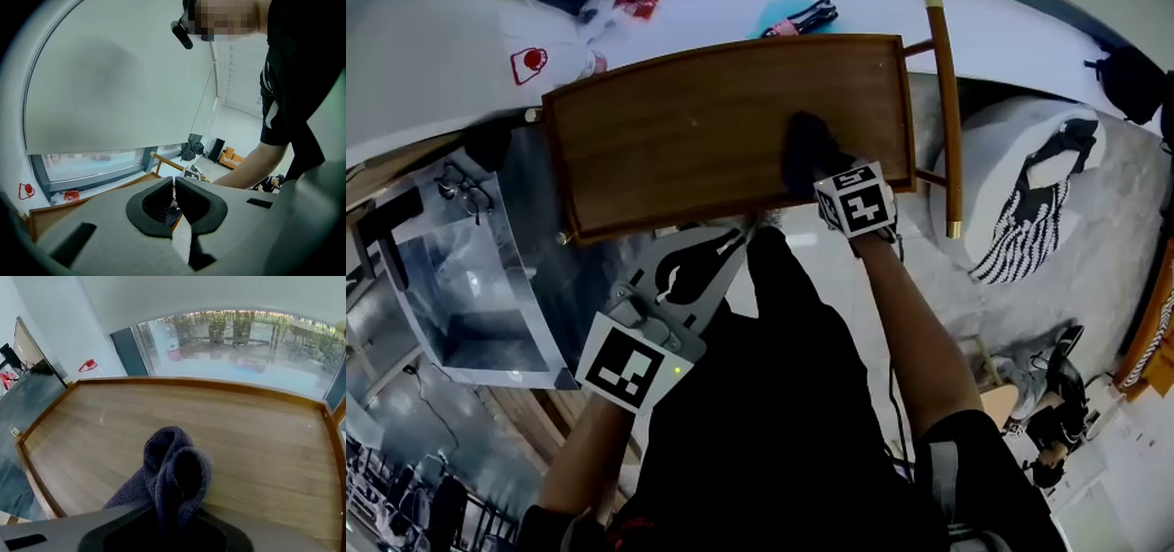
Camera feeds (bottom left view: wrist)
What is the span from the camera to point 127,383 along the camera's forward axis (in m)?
0.309

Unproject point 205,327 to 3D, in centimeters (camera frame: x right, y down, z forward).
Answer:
(15.5, -42.4, 59.6)

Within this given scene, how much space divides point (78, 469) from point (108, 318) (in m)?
0.509

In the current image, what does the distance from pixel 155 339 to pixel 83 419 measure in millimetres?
625

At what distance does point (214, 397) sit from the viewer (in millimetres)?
210

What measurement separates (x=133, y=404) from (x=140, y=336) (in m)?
0.549

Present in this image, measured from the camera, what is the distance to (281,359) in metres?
0.509

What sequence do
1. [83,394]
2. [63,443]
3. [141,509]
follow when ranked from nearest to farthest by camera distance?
[141,509] < [63,443] < [83,394]

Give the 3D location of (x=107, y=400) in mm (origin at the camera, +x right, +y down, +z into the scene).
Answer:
(-144, -32, 279)

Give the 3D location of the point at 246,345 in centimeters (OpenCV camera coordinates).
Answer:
(34.1, -33.5, 56.3)

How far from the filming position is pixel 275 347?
49.4cm

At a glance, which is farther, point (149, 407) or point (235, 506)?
point (149, 407)

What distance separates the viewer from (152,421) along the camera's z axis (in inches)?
7.89

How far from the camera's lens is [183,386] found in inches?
9.78

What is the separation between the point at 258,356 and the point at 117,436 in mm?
689

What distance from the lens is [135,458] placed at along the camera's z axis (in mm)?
158

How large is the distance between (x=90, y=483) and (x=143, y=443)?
0.298 feet

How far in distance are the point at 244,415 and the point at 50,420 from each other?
448mm

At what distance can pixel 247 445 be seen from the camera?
13.9 centimetres

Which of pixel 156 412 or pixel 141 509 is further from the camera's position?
pixel 156 412

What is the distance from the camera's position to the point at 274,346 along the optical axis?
491 millimetres

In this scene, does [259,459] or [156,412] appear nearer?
[259,459]

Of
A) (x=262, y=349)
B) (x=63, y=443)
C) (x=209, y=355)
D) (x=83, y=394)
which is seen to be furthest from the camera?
(x=209, y=355)
